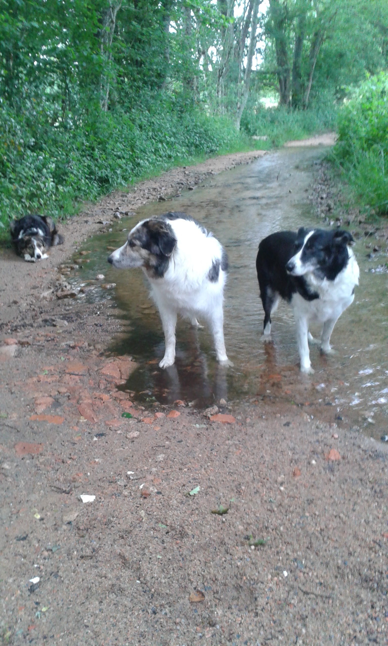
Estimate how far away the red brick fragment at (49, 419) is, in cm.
387.3
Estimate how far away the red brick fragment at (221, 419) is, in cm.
406.6
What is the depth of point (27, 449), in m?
3.473
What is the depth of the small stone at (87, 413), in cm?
402.7
